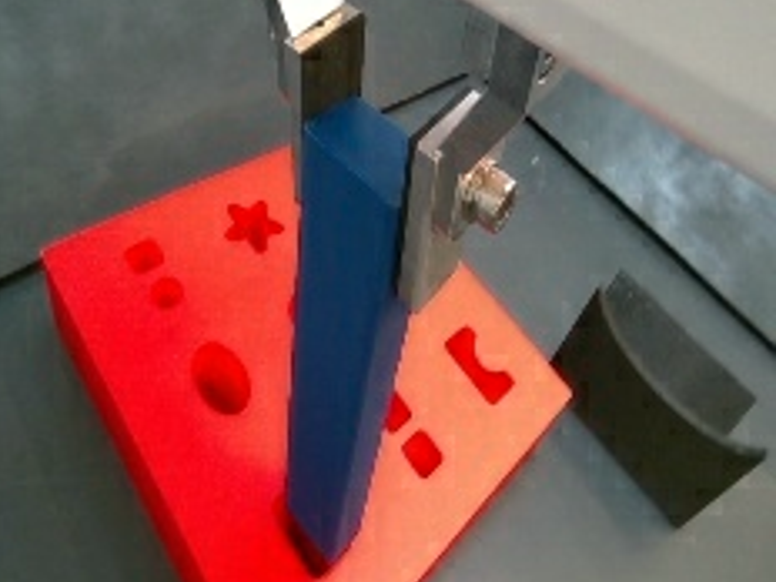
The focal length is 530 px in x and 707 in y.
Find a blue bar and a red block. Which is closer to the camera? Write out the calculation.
Blue bar: pixel (349, 316), depth ≈ 15.3 cm
Red block: pixel (175, 312), depth ≈ 29.1 cm
Comparison: 15.3 < 29.1
Answer: blue bar
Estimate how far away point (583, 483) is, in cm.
36.0
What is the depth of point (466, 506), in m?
0.272
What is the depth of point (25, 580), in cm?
25.4
